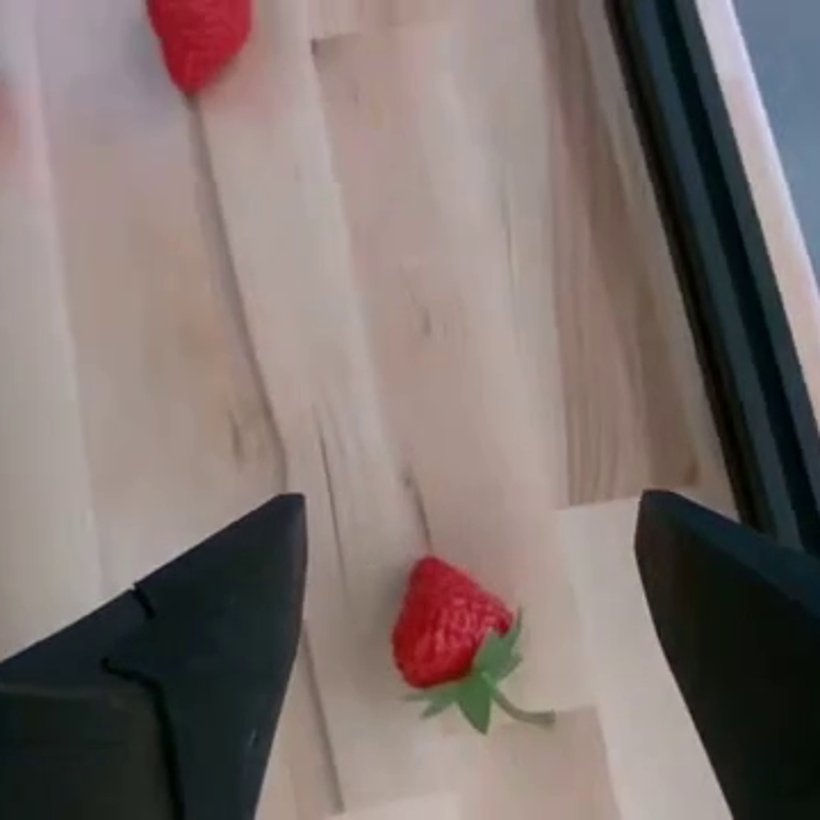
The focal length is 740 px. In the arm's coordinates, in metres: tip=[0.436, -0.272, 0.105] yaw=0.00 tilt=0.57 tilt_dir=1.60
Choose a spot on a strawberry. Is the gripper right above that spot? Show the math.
Strawberry: pixel (456, 627)
Where the gripper would land: (466, 550)
Gap right in the picture ~ -0.004 m
Gap up in the picture ~ -0.019 m
Picture right, in the arm's axes = (cos(yaw), sin(yaw)) = (cos(0.00), sin(0.00)) = (1.000, 0.000)
Picture up, in the arm's axes = (-sin(yaw), cos(yaw)) = (0.000, 1.000)
Move = gap right * picture right + gap up * picture up = -0.004 * (1.000, 0.000) + (-0.019) * (0.000, 1.000) = (-0.004, -0.019) m
Goal = tip + move = (0.436, -0.272) + (-0.004, -0.019) = (0.432, -0.291) m
Distance to move = sqrt((-0.004)**2 + (-0.019)**2) = 0.019 m
Lined up (within 0.02 m)? 0.019 < 0.02, so yes
